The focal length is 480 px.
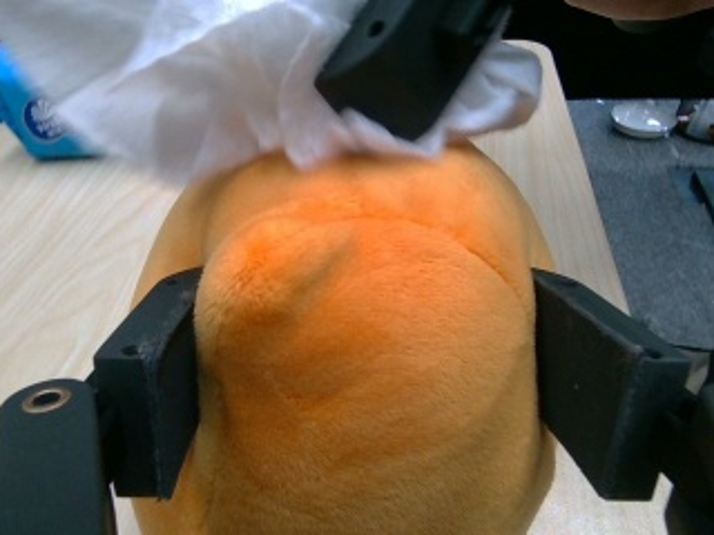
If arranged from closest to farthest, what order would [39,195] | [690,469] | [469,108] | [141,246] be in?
[690,469]
[469,108]
[141,246]
[39,195]

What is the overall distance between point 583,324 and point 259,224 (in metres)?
0.05

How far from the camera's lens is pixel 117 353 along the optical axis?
0.210ft

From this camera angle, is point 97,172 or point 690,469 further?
point 97,172

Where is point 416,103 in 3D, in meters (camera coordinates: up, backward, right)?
(0.028, -0.083, 0.010)

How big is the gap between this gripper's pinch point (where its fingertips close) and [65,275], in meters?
0.19

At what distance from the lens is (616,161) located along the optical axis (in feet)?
4.70

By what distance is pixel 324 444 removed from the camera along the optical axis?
7.1 cm

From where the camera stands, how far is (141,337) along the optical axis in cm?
6.8

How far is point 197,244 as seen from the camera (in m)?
0.09

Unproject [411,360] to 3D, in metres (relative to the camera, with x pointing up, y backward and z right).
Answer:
(-0.013, -0.070, 0.008)

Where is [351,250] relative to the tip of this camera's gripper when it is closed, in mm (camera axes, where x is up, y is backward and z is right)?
(9, 42, -3)

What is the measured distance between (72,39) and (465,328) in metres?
0.07

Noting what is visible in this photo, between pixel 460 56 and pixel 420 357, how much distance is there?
51mm

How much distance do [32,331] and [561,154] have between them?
0.29 metres

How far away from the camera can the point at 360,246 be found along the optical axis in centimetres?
7.2

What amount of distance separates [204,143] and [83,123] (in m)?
0.02

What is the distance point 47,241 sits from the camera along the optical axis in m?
0.25

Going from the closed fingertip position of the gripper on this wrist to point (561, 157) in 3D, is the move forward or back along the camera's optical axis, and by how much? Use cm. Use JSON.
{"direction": "forward", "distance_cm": 17.3}

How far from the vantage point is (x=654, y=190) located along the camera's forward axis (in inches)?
52.27

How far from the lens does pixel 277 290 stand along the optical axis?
0.07 m

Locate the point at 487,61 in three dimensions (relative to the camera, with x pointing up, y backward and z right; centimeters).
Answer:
(4.2, -10.1, 2.6)

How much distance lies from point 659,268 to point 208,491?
126.0 centimetres

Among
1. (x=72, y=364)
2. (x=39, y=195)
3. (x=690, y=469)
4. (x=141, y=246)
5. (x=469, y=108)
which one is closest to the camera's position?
(x=690, y=469)

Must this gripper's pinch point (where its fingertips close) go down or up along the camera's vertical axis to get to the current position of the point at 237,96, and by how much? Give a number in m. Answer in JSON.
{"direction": "up", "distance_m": 0.035}

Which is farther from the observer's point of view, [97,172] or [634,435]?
[97,172]

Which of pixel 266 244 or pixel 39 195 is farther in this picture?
pixel 39 195
